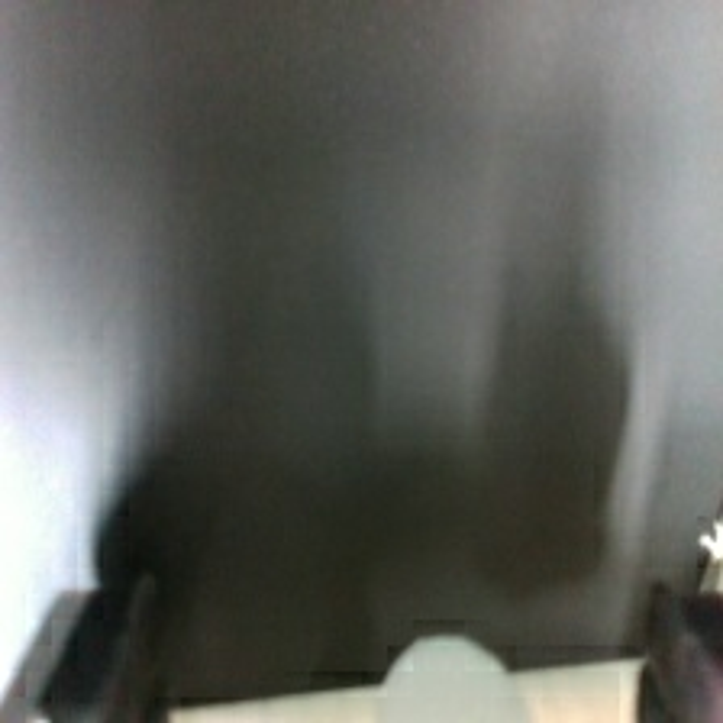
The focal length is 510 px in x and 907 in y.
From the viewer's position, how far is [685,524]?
0.316ft

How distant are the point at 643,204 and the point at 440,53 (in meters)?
0.035

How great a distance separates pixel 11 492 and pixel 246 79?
50mm

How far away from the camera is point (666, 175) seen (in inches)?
3.05

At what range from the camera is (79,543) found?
80 mm

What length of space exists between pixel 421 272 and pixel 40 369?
0.180 feet

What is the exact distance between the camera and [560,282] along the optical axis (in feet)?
0.261

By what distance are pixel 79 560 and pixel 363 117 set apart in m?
0.059

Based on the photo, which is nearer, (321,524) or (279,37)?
(279,37)

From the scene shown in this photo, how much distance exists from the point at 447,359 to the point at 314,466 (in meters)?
0.023

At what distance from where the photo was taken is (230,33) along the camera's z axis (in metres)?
0.064

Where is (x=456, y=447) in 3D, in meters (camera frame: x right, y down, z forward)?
(0.015, 0.009, 0.085)

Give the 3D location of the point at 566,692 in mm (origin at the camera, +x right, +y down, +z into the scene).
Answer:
(39, 37, 99)

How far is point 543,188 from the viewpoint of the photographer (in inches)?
2.97

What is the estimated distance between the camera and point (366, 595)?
90 mm

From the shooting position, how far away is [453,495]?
0.287ft

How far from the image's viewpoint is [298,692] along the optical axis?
0.094 meters

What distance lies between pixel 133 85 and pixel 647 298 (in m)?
0.078

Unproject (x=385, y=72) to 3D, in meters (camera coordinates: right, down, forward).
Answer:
(0.003, -0.021, 0.068)
